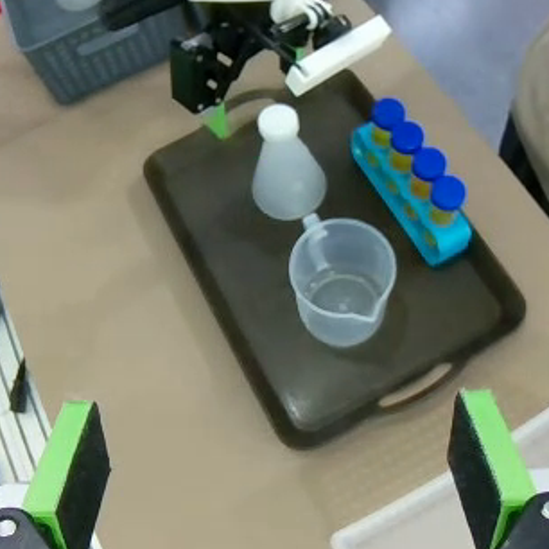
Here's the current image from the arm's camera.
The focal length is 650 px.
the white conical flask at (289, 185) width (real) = 63 millimeters
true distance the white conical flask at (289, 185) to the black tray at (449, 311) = 214 millimeters
